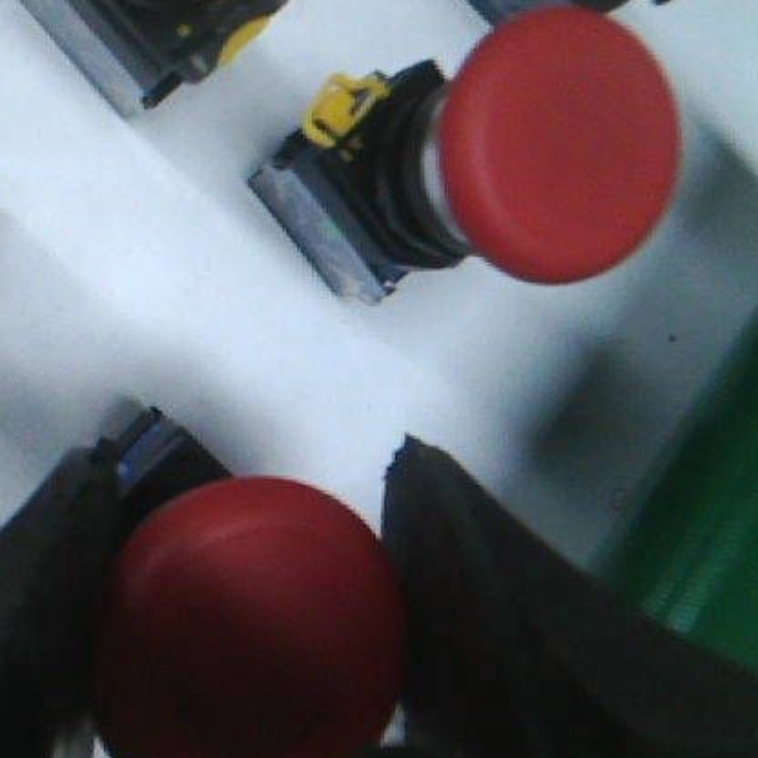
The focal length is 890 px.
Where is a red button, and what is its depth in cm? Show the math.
Pixel: (558, 124)
Edge pixels: (535, 12), (584, 278)
Apparent size = √((584 − 535)² + (278 − 12)²) = 270 px
Actual size ≈ 3.7 cm
Depth = focal length × actual size / apparent size = 890 × 3.7 / 270 = 12.2 cm
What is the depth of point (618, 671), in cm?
7.0
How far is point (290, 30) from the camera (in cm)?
19.1
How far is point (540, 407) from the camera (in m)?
0.21
